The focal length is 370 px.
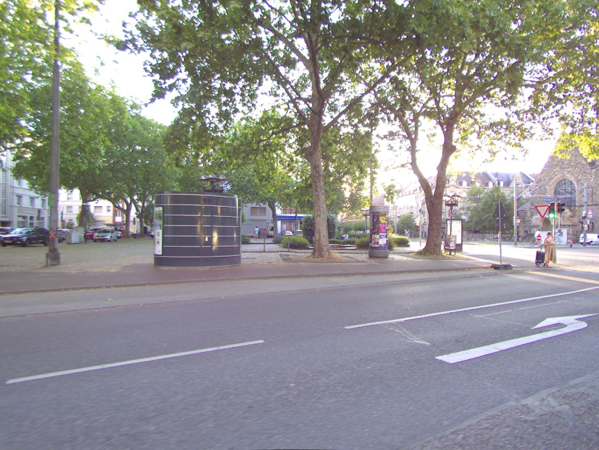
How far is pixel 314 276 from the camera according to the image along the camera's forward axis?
1282 cm

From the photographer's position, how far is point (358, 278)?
40.6 ft

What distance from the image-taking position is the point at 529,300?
807cm

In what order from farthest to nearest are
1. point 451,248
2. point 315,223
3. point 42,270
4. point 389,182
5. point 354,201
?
point 354,201 > point 389,182 > point 451,248 > point 315,223 > point 42,270

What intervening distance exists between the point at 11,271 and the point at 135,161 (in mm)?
37123

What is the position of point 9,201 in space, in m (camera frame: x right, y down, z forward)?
(-45.45, -3.43, 57.32)

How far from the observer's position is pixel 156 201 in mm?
13603

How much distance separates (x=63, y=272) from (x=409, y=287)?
10.8 m

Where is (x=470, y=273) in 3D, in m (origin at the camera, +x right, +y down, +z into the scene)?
(6.52, 1.78, 14.16)

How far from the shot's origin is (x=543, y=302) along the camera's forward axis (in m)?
7.88

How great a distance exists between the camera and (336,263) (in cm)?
1580

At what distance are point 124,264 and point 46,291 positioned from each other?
14.4 ft

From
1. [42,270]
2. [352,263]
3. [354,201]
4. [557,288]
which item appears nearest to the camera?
[557,288]

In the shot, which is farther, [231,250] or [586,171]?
[586,171]

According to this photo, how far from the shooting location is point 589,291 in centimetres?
928

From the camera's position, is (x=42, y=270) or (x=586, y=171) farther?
(x=586, y=171)

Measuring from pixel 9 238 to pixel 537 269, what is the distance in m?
33.6

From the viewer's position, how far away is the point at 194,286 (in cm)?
1046

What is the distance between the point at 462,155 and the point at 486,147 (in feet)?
5.90

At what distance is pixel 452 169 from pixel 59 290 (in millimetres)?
30007

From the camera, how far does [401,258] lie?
1872 cm

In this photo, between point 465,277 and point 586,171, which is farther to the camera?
point 586,171

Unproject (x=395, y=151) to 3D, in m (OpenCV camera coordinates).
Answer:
(7.12, -5.19, 27.35)
